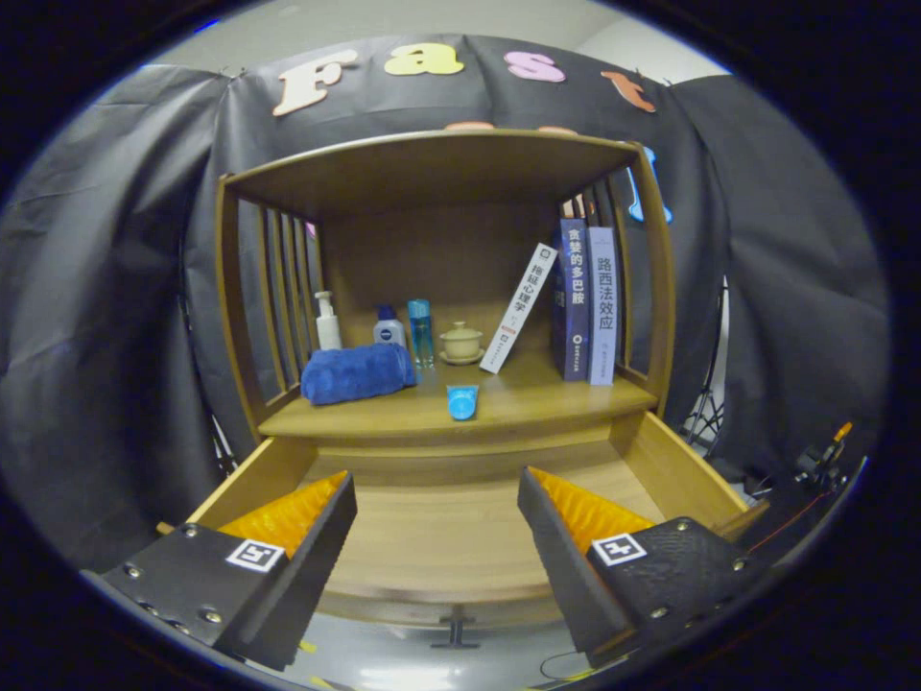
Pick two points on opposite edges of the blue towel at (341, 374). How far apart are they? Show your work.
Actual size: about 17.0 cm
Edge pixels: (302, 379), (412, 366)
Size in the image = sqrt((412 - 302)^2 + (379 - 366)^2) = 111 px
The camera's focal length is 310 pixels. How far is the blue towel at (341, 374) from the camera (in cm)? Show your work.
Distance = focal length * actual size / size in the image = 310 * 17.0 / 111 = 47.5 cm
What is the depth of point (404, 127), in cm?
59.2
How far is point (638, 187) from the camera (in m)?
0.303
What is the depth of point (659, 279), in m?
0.318
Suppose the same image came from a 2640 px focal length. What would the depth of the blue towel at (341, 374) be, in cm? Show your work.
Distance = focal length * actual size / size in the image = 2640 * 17.0 / 111 = 404.3 cm
